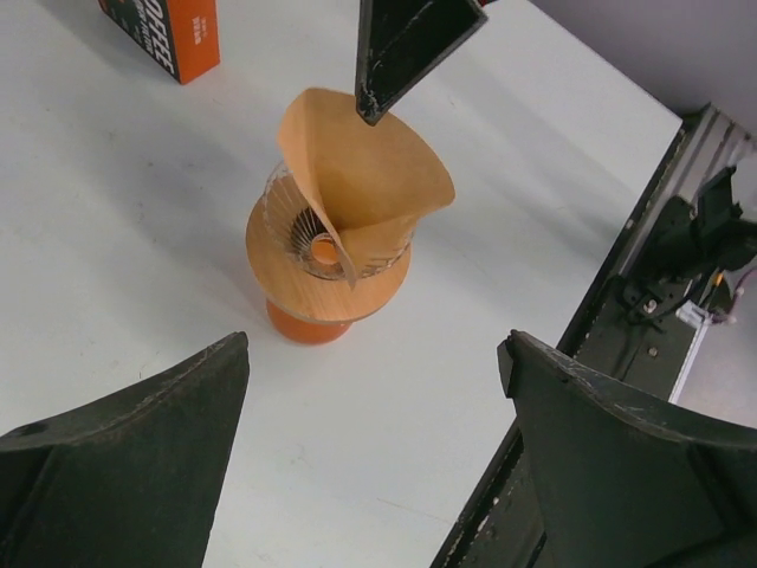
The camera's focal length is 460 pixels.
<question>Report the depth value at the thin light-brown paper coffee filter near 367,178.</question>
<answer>30.4 centimetres</answer>
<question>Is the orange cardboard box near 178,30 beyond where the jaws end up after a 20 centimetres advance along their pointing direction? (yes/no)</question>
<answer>Yes</answer>
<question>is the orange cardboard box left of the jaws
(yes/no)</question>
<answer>Yes</answer>
